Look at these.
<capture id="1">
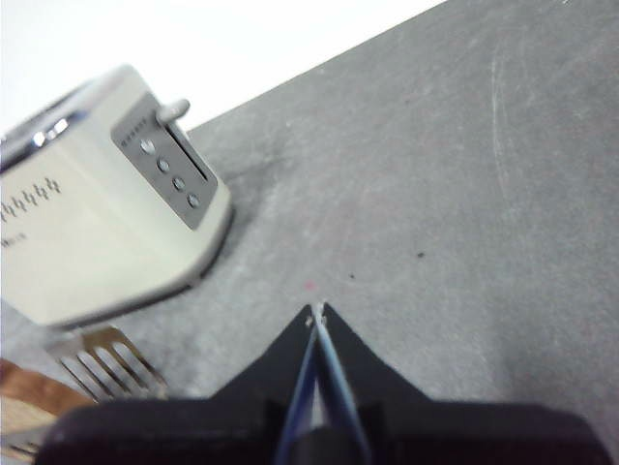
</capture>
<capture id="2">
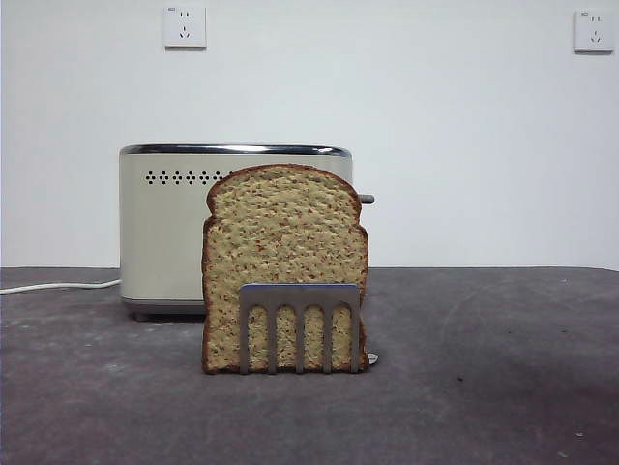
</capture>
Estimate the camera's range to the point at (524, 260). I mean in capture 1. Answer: 25.9 cm.
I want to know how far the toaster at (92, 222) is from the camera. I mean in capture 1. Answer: 35.8 cm.
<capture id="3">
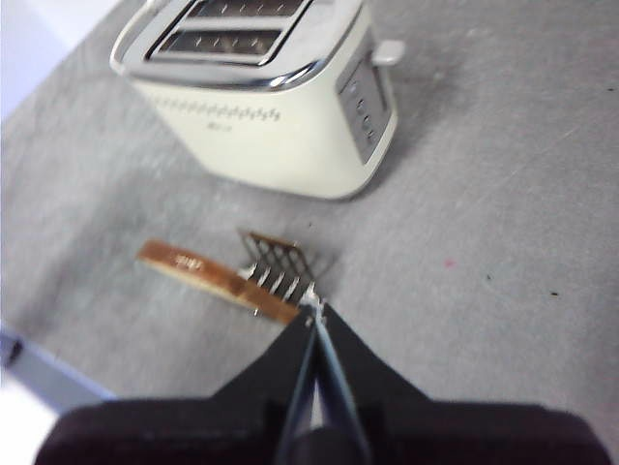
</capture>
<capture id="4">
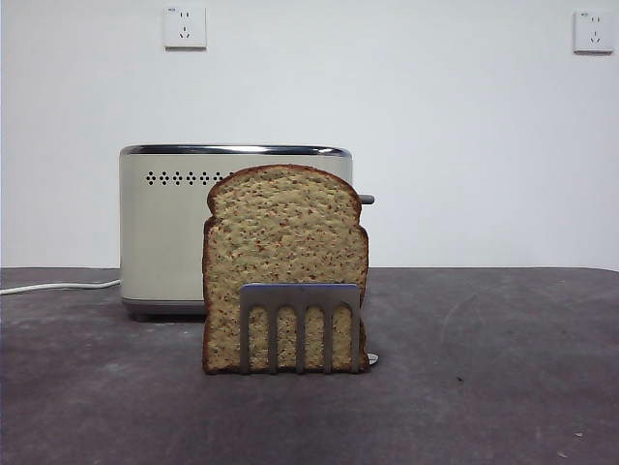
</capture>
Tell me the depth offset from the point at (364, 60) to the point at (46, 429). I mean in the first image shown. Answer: -37.9 cm.
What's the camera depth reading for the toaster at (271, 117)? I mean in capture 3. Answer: 38.1 cm.
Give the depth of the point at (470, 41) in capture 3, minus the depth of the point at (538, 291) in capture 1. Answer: 32.1 cm.
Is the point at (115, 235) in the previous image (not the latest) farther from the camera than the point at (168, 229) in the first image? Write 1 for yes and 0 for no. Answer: 1
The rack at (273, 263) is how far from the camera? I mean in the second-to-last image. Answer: 47.4 cm.
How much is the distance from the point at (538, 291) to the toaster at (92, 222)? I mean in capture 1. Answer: 32.9 cm.
